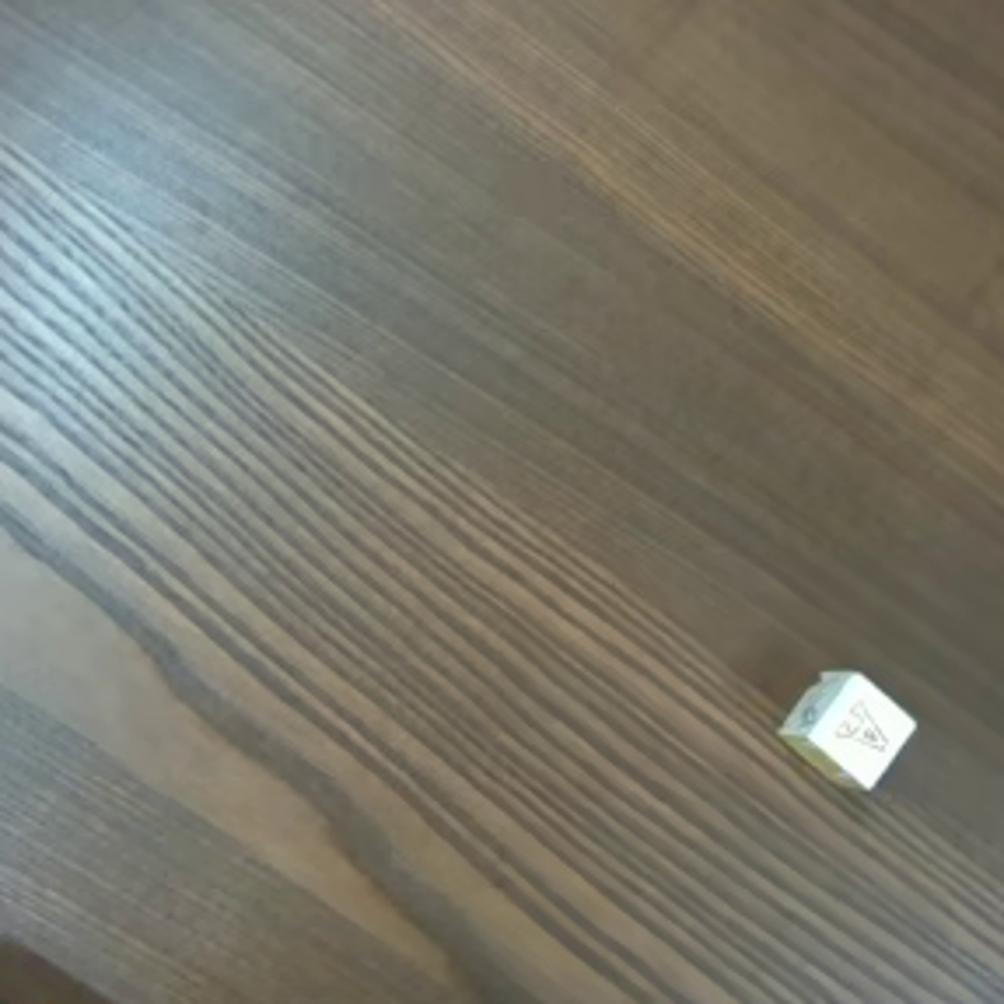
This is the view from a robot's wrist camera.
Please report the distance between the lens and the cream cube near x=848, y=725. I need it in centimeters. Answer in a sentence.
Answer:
The cream cube near x=848, y=725 is at a depth of 39.4cm.
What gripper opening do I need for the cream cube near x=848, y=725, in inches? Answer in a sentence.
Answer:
The estimated width of the cream cube near x=848, y=725 is 1.4in.
